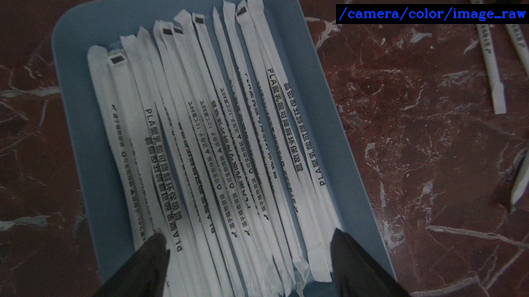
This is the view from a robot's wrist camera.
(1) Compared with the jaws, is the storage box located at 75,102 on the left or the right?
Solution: Left
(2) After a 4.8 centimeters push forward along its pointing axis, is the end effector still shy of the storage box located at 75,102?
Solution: Yes
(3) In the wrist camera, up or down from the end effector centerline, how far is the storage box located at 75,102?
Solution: Up: 2.8 centimeters
